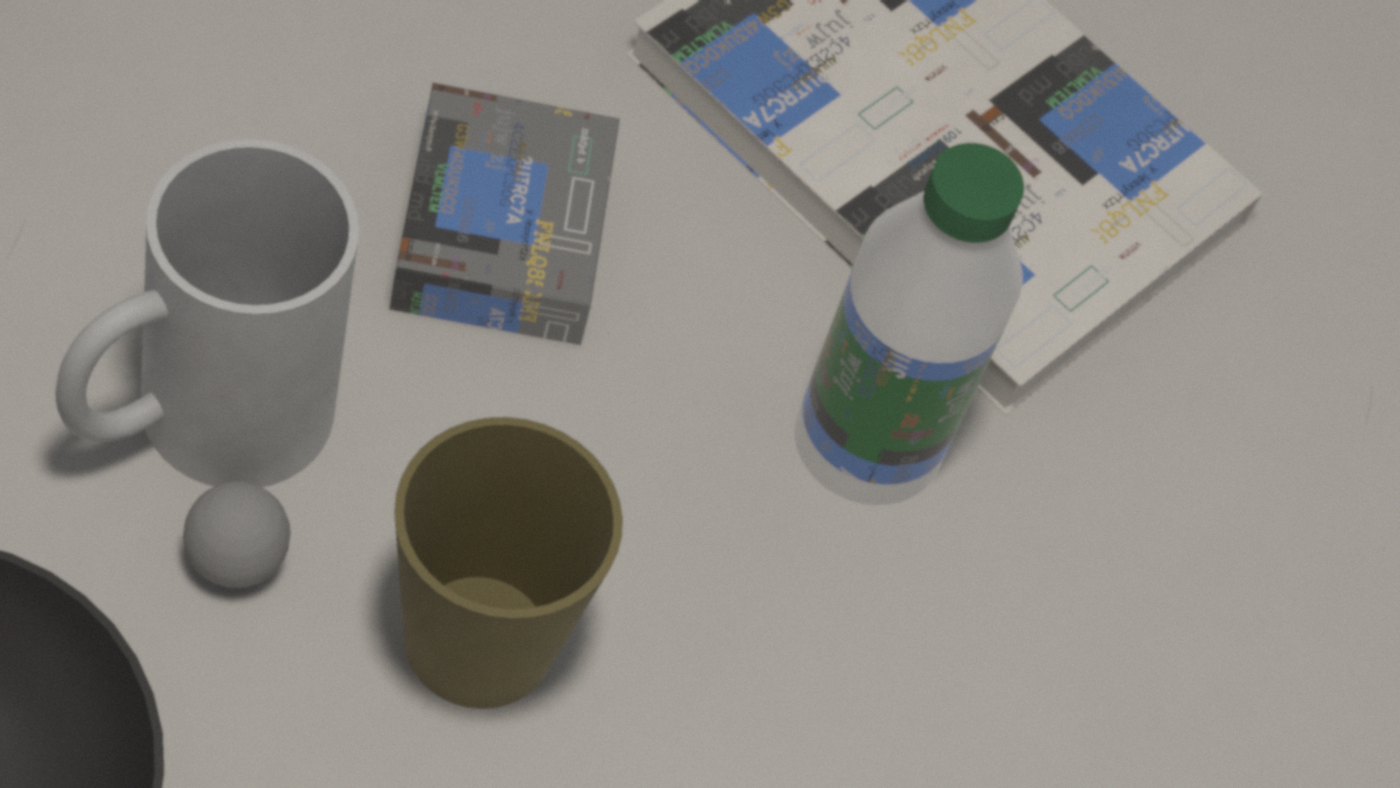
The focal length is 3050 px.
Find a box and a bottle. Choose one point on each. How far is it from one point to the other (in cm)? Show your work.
Box: at (505, 214), depth ≈ 109.1 cm
Bottle: at (914, 331), depth ≈ 99.3 cm
Gap across the image ≈ 14.6 cm
Depth gap = 109.1 − 99.3 = 9.8 cm
Distance = √(gap across the image² + depth gap²) = √(14.6² + 9.8²) = 17.6 cm
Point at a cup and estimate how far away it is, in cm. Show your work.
Pixel: (499, 549)
Edge pixels: (399, 570), (617, 552)
Size in the image = √((617 − 399)² + (570 − 552)²) = 219 px
Actual size ≈ 6.8 cm
Depth = focal length × actual size / size in the image = 3050 × 6.8 / 219 = 94.7 cm
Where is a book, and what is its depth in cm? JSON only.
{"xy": [934, 85], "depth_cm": 116.4}
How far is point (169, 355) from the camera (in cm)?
99.0
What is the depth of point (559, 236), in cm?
109.0
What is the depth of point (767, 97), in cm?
114.8
